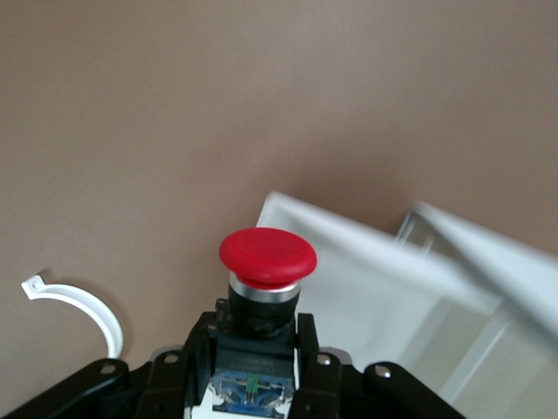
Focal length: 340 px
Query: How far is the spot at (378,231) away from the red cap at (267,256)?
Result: 306 mm
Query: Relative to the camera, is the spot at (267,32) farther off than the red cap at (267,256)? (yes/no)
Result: yes
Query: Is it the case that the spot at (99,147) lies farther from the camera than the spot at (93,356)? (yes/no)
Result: no
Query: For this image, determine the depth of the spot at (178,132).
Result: 392 mm
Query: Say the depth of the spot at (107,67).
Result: 374 mm
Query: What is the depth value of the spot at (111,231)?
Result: 437 mm
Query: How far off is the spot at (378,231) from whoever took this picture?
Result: 409 mm
